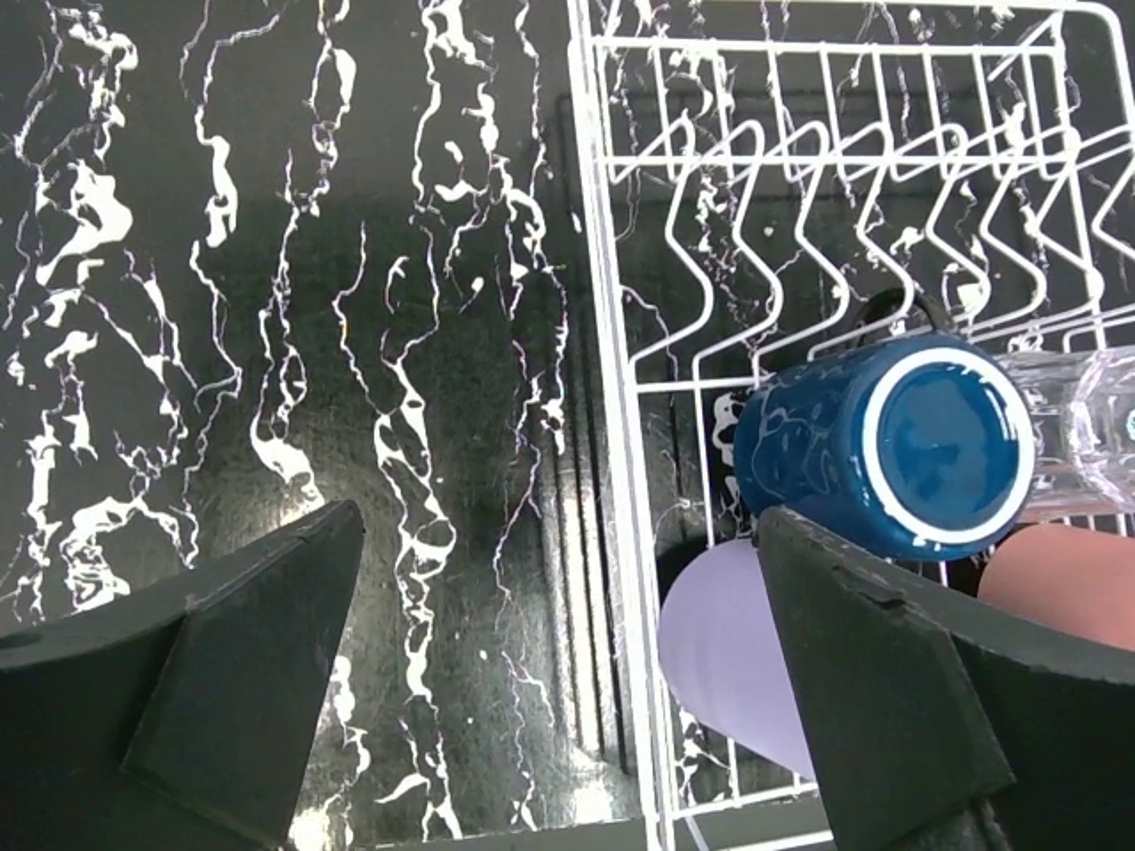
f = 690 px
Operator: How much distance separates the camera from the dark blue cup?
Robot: 0.242 m
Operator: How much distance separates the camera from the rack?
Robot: 0.364 m
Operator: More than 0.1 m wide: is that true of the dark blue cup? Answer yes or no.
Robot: no
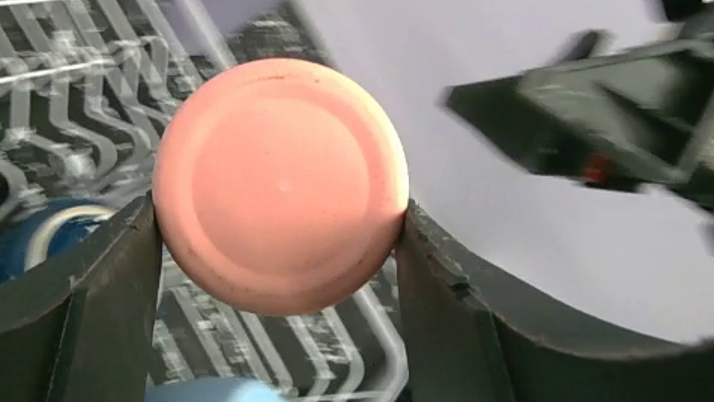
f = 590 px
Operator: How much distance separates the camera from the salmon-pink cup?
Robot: 0.134 m
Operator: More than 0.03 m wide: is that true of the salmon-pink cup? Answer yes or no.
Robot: yes
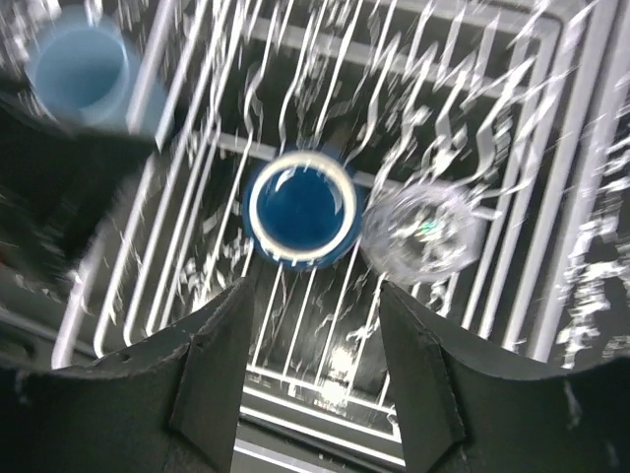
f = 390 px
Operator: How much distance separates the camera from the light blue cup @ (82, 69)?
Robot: 0.321 m
